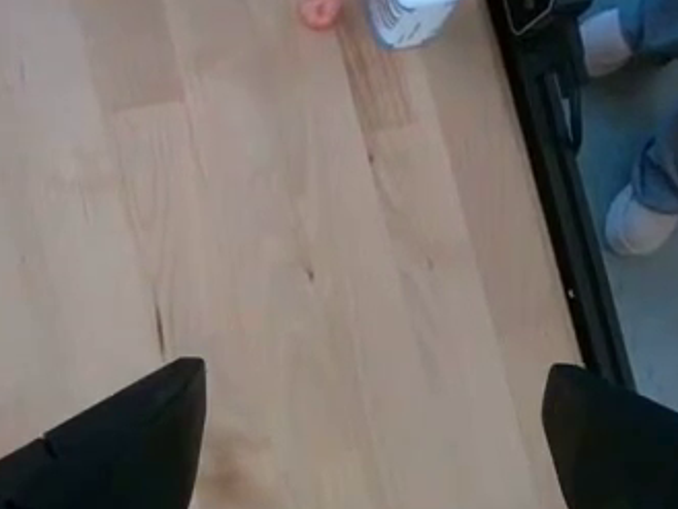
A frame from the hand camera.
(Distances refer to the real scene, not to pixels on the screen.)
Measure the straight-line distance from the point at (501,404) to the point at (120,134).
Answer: Straight line: 27.1 centimetres.
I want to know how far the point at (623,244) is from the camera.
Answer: Its depth is about 123.5 centimetres.
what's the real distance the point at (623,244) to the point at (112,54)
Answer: Around 107.6 centimetres, point to point.
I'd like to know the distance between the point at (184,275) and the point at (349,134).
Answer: About 12.7 centimetres.
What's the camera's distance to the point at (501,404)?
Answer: The point at (501,404) sits about 39.4 centimetres away.
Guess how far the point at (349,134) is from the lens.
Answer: 39.9 centimetres from the camera.
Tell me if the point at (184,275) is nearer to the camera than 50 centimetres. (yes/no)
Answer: Yes.
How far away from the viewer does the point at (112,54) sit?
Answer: Approximately 38.2 centimetres.
